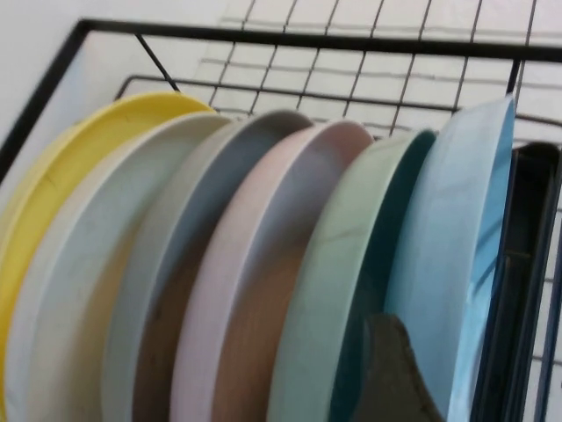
> depth of the surface at x=292, y=81
about 20.7 inches
> dist the surface at x=292, y=81 to the surface at x=384, y=67?
about 3.5 inches
> Tell me the distance between the surface at x=406, y=112 and the surface at x=414, y=65.
about 2.3 inches
> is the surface at x=414, y=65 further away than 10 inches from cam
yes
> When you look at this picture and think about how far things are from the camera, which would you say is nearer, the surface at x=406, y=112 or the surface at x=414, y=397?
the surface at x=414, y=397
> Find the distance between the surface at x=481, y=90 and the surface at x=254, y=83.
about 8.4 inches
> Checking: how far is the surface at x=481, y=90 from my camera right now?
about 18.2 inches
> What depth does the camera see the surface at x=254, y=83 at?
about 21.2 inches
